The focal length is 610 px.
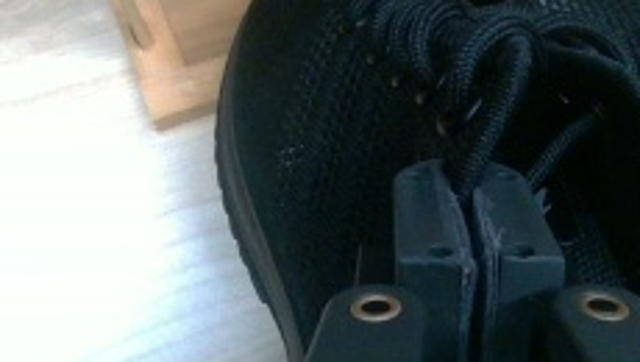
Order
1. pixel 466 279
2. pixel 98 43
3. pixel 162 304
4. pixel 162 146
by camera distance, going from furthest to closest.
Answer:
pixel 98 43
pixel 162 146
pixel 162 304
pixel 466 279

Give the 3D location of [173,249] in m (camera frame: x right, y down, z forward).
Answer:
(-0.056, 0.027, 0.246)

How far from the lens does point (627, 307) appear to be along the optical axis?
70 mm

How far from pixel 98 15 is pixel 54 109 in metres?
0.053

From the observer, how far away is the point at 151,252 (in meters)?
0.246

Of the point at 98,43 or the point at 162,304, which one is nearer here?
the point at 162,304

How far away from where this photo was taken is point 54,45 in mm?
291

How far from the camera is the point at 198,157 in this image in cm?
26.4

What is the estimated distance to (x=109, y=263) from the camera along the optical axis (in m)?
0.244

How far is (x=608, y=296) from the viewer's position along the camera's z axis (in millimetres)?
73

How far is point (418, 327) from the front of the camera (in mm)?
69

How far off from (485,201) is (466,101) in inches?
1.05

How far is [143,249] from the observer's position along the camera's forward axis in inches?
9.71

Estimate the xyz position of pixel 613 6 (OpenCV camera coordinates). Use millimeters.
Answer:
(114, -68, 222)

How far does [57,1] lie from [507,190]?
0.270m

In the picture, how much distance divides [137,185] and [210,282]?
5.3cm

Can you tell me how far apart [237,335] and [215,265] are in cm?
2.9

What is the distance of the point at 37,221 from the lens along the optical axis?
253mm

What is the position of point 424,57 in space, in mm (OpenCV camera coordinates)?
(22, -26, 126)

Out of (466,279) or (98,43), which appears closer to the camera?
(466,279)

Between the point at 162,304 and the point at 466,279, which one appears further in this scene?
the point at 162,304

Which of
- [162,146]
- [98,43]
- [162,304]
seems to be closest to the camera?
[162,304]
